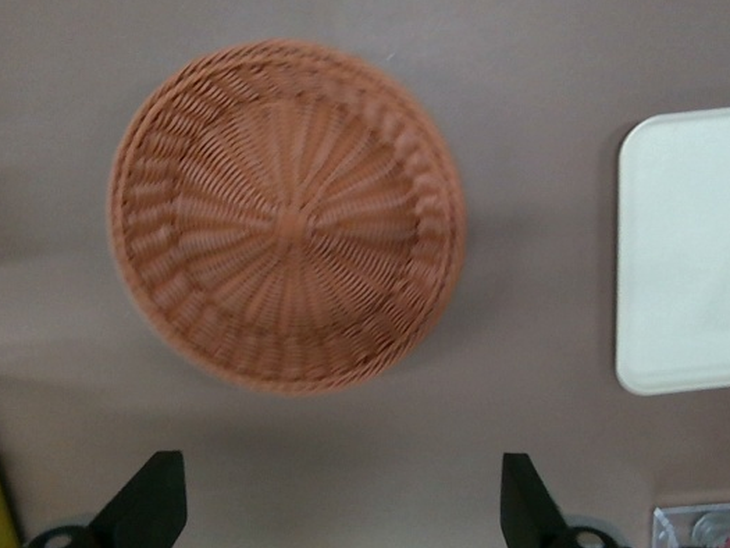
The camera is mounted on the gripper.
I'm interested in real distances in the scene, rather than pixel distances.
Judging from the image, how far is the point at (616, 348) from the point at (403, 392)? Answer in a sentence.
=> A straight line from the point at (616, 348) to the point at (403, 392) would be 21.4 centimetres long.
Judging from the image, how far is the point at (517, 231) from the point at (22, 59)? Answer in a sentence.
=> A straight line from the point at (517, 231) to the point at (22, 59) would be 45.3 centimetres long.
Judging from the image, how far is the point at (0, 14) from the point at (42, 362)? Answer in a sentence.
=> A straight line from the point at (0, 14) to the point at (42, 362) would be 31.4 centimetres long.
